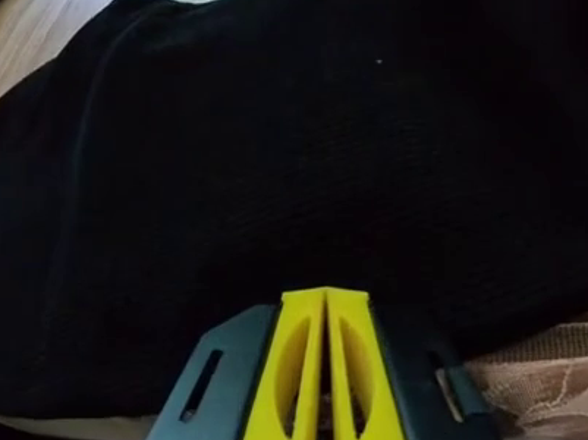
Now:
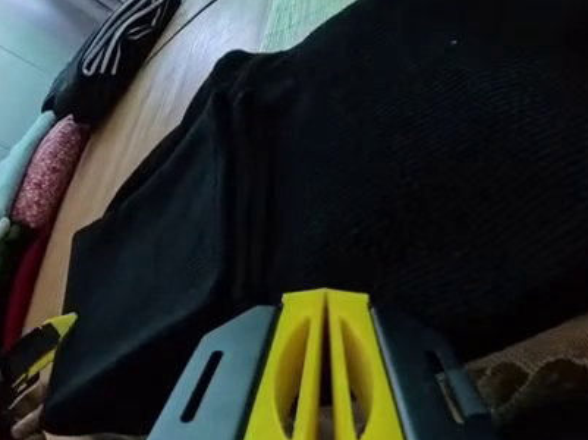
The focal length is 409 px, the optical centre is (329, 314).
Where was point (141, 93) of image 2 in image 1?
[21, 1]
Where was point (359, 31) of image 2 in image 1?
[282, 14]
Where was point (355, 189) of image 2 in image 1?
[248, 199]
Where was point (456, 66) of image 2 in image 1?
[376, 91]
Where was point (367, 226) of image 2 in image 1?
[256, 243]
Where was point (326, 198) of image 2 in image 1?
[215, 200]
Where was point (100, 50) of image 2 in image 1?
out of view
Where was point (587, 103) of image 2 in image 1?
[494, 174]
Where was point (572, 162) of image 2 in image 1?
[467, 230]
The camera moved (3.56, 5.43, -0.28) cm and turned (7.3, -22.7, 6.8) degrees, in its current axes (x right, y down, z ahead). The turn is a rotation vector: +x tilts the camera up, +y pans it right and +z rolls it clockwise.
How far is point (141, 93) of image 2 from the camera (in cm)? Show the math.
Same point in image 1: (21, 1)
Lens distortion: too large to triangulate
Depth by eye ≈ 118.8 cm
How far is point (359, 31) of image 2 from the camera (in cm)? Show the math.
Same point in image 1: (282, 14)
Lens distortion: too large to triangulate
Depth by eye ≈ 41.5 cm
